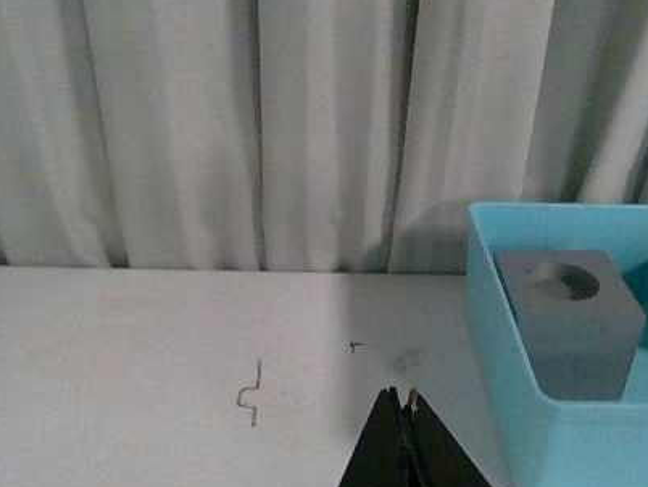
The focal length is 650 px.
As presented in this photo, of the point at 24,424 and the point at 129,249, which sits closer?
the point at 24,424

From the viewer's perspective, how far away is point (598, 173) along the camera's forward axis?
1.835 feet

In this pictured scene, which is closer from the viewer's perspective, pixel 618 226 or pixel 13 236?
pixel 618 226

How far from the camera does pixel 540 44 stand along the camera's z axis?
0.49 metres

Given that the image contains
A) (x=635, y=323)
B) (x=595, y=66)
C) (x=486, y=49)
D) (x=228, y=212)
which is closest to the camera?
(x=635, y=323)

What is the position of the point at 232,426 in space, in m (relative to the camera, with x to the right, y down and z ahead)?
(-0.066, 0.133, 0.465)

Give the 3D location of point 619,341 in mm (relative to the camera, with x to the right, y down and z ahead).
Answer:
(207, 68, 447)

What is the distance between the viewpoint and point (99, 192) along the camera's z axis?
0.59 m

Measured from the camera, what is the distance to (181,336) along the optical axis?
0.55 metres

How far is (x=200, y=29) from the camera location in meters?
0.49

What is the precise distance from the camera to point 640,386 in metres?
0.50

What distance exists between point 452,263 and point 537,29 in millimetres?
228

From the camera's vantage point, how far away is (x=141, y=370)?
51.3 cm

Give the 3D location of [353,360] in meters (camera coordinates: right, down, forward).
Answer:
(0.024, 0.095, 0.523)

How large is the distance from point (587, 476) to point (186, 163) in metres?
0.39

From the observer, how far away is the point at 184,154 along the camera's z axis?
0.55 metres

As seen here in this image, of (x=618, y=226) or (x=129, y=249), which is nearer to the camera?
(x=618, y=226)

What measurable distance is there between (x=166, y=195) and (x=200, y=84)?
0.363 feet

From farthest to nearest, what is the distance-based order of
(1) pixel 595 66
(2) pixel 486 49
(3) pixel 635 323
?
1. (1) pixel 595 66
2. (2) pixel 486 49
3. (3) pixel 635 323

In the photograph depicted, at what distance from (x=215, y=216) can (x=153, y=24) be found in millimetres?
180

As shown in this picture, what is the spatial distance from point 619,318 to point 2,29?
49.4cm

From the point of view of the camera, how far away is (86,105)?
1.765ft

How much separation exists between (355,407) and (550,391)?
14.5cm
